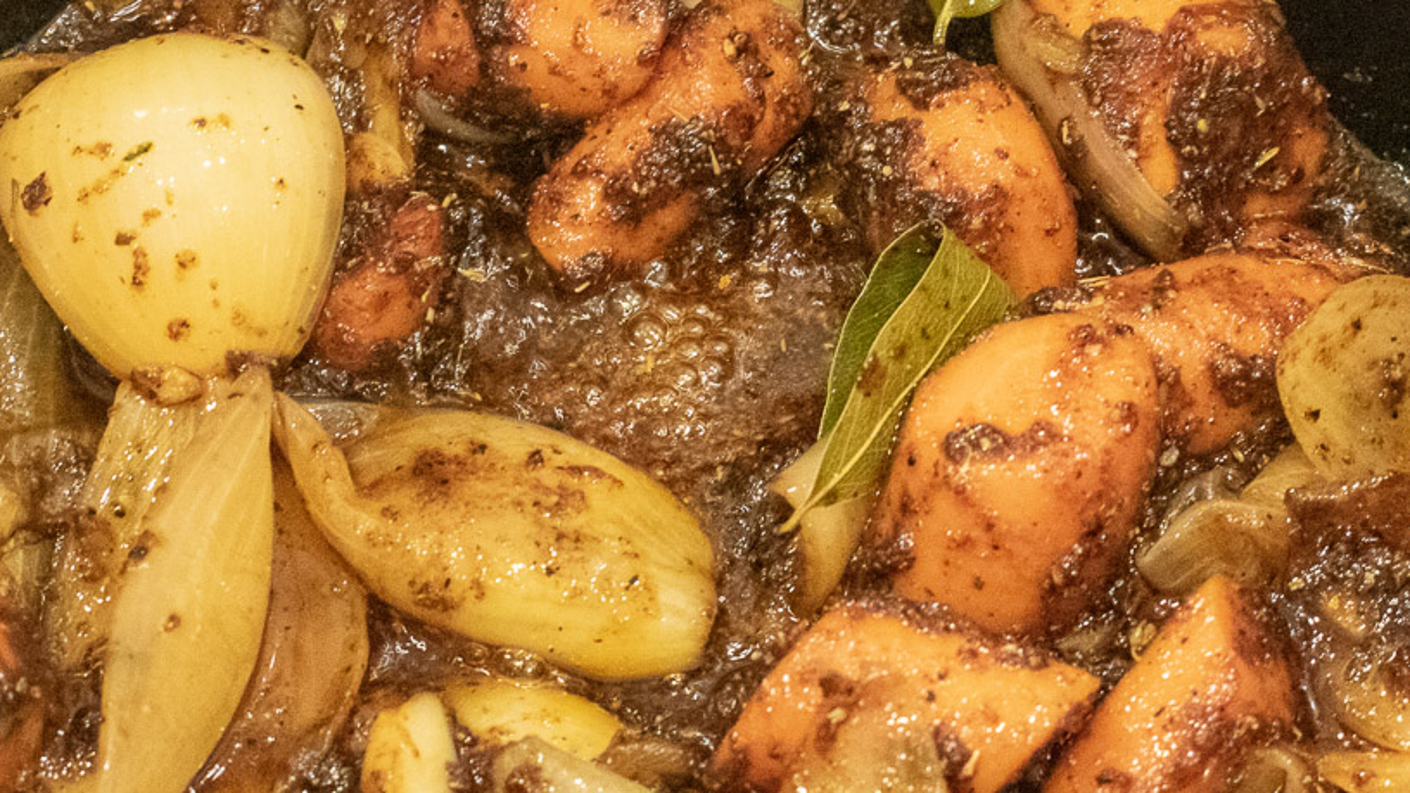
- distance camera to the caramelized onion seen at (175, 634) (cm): 32.6
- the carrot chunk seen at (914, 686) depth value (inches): 12.7
